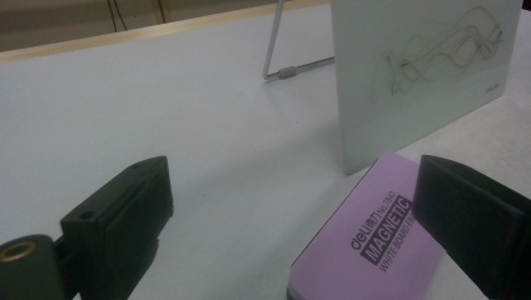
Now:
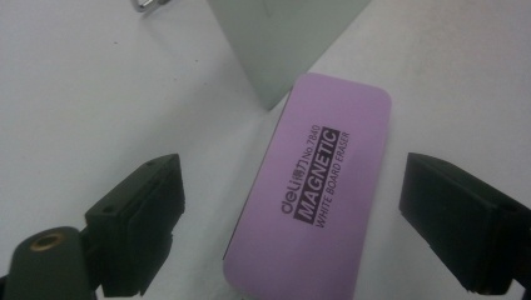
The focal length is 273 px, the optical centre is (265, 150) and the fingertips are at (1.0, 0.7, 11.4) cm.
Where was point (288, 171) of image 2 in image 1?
[362, 218]
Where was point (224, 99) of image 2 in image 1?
[312, 156]
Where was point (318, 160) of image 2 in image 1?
[390, 218]
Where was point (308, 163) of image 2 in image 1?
[381, 217]
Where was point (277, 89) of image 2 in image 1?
[361, 159]
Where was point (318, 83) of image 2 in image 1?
[399, 163]
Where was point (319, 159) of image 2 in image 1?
[391, 218]
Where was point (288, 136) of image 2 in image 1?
[367, 192]
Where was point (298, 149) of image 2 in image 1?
[374, 204]
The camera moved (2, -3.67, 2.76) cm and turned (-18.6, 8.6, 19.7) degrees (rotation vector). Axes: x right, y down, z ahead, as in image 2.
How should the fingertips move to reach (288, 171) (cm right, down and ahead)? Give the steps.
In image 1: (362, 218)
Lens distortion: small
Corrected for the turn = (362, 218) rotated by (18.6, -8.6, -19.7) degrees = (319, 101)
Parallax in y = 101 - 171 = -70 px
Pixels from centre = 101 - 150 = -49 px
Depth = (focal length * move down - pixels from centre * move ahead) / parallax = (273 * (-3.67) - (-49) * 2.76) / (-70) = (-1001.91 - (-135.24)) / (-70) = -866.67 / (-70) = 12.4 cm
Right of the camera = (x - centre x) * depth / focal length = (288 - 265) * 12.4 / 273 = 1.0 cm
Down from the camera = (y - centre y) * depth / focal length = (171 - 150) * 12.4 / 273 = 1.0 cm
Offset = (right, down, depth) - fingertips = (1.0, 1.0, 12.4) - (1.0, 0.7, 11.4) = (0.0, 0.3, 1.0) cm
Between the fingers? maybe
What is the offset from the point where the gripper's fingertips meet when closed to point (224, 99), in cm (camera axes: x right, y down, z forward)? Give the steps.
In image 1: (312, 156)
Lens distortion: small
Corrected for the turn = (312, 156) rotated by (18.6, -8.6, -19.7) degrees = (256, 57)
Parallax in y = 57 - 99 = -42 px
Pixels from centre = 57 - 150 = -93 px
Depth = (focal length * move down - pixels from centre * move ahead) / parallax = (273 * (-3.67) - (-93) * 2.76) / (-42) = (-1001.91 - (-256.68)) / (-42) = -745.23 / (-42) = 17.7 cm
Right of the camera = (x - centre x) * depth / focal length = (224 - 265) * 17.7 / 273 = -2.7 cm
Down from the camera = (y - centre y) * depth / focal length = (99 - 150) * 17.7 / 273 = -3.3 cm
Offset = (right, down, depth) - fingertips = (-2.7, -3.3, 17.7) - (1.0, 0.7, 11.4) = (-3.7, -4.0, 6.3) cm
Between the fingers? no
